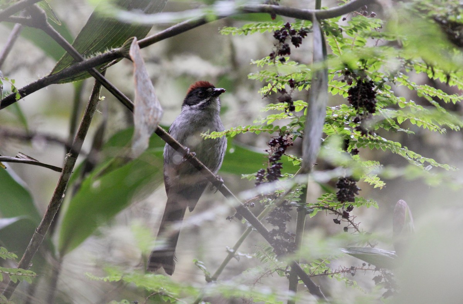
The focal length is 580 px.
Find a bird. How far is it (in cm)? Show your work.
Pixel: (183, 171)
Opposite edges: (155, 271), (210, 83)
Size in pixels = √((210 − 155)² + (271 − 83)²) = 196 px
Real size ≈ 19.5 cm
Depth = focal length × real size ÷ size in pixels = 580 × 19.5 ÷ 196 = 57.7 cm
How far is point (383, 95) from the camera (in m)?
0.350
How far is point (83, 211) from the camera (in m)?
0.552
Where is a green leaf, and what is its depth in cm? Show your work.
Pixel: (108, 196)
Opposite edges: (58, 240), (161, 152)
Size in pixels = √((161 − 58)² + (240 − 152)²) = 135 px
Real size ≈ 12.6 cm
Depth = focal length × real size ÷ size in pixels = 580 × 12.6 ÷ 135 = 54.1 cm
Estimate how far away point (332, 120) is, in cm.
36.3
